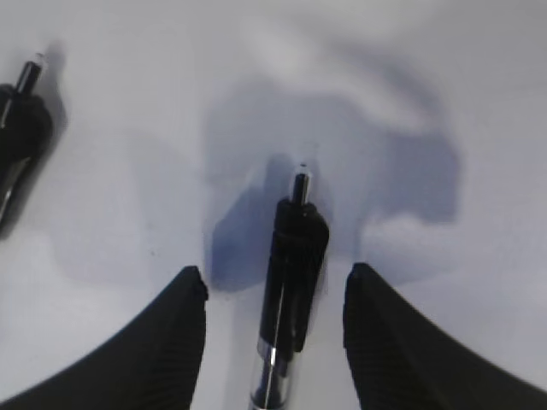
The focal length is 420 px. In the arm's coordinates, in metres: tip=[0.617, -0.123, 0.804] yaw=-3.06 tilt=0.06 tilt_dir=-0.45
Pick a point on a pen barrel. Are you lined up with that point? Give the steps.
Pen barrel: pixel (291, 283)
Going straight down, the gripper lands at: (271, 276)
Offset right in the picture ≈ 0.006 m
Offset up in the picture ≈ -0.001 m
Picture right, in the arm's axes = (cos(yaw), sin(yaw)) = (cos(-3.06), sin(-3.06)) = (-0.997, -0.082)
Picture up, in the arm's axes = (-sin(yaw), cos(yaw)) = (0.082, -0.997)
Move = offset right × picture right + offset up × picture up = 0.006 × (-0.997, -0.082) + (-0.001) × (0.082, -0.997) = (-0.006, 0.001) m
Target = tip + move = (0.617, -0.123) + (-0.006, 0.001) = (0.611, -0.122) m
Distance to move = √((-0.006)² + 0.001²) = 0.006 m
Lined up (within 0.02 m)? 0.006 < 0.02, so yes
